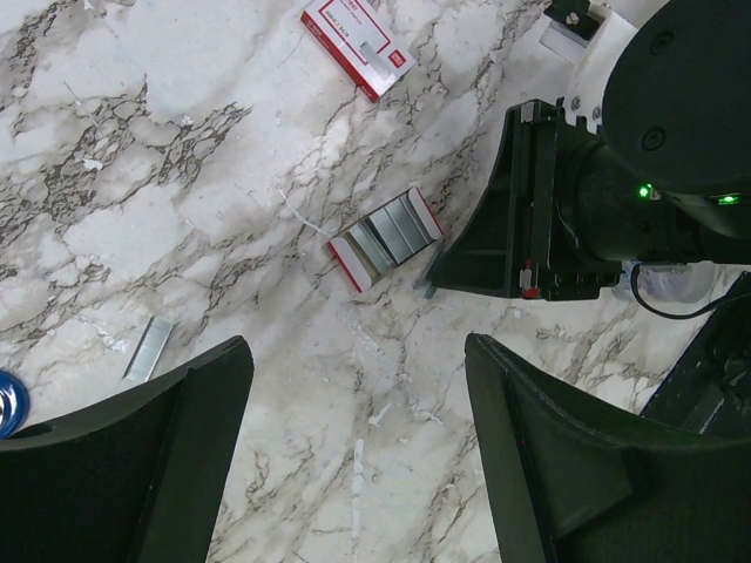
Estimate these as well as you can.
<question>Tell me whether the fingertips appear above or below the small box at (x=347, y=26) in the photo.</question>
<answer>Below.</answer>
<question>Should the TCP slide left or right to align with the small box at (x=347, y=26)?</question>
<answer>Left.</answer>
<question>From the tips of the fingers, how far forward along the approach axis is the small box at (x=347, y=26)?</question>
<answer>22.9 centimeters.</answer>
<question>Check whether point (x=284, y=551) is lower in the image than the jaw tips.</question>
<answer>Yes.</answer>
